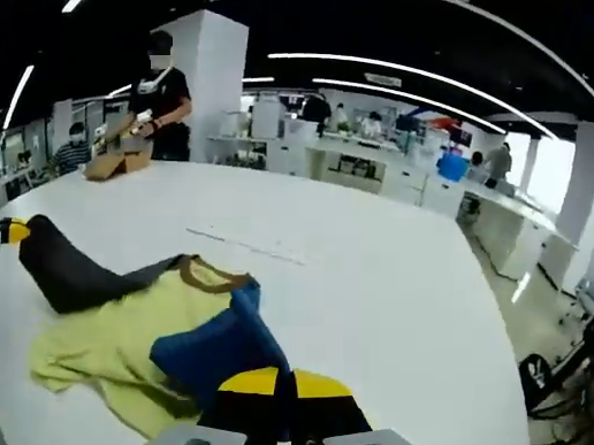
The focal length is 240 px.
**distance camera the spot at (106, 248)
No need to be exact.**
The estimated depth of the spot at (106, 248) from the camera is 42 cm.

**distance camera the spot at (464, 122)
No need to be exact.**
The estimated depth of the spot at (464, 122) from the camera is 468 cm.

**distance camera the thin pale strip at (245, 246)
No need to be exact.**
The estimated depth of the thin pale strip at (245, 246) from the camera is 49 cm.

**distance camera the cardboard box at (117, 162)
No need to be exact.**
The estimated depth of the cardboard box at (117, 162) from the camera is 96 cm.

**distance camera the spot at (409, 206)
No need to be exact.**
The estimated depth of the spot at (409, 206) from the camera is 89 cm.

